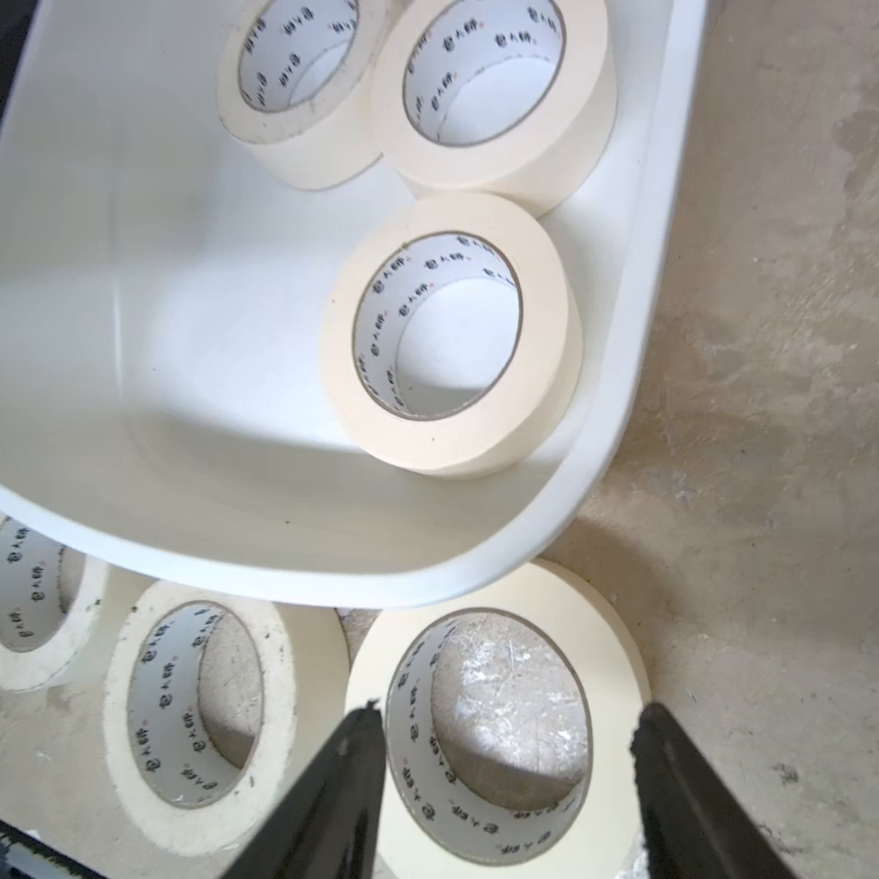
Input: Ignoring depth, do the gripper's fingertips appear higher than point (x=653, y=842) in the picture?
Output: Yes.
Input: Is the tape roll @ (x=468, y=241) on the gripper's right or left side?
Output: Left, that's it.
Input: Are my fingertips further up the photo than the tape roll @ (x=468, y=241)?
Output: No.
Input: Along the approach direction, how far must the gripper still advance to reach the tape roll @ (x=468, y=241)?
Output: 17.4cm from the fingertips.
